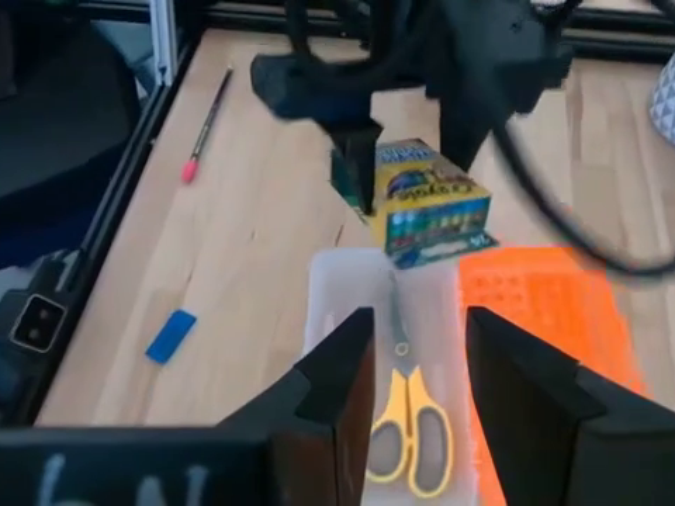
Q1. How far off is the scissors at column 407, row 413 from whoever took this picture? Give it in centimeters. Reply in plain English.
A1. Looking through the camera, the scissors at column 407, row 413 is about 37.4 centimeters away.

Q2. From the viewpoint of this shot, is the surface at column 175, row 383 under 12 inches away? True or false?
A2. False

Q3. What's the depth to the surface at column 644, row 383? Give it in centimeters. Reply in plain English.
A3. The estimated depth of the surface at column 644, row 383 from the camera is 37.3 centimeters.

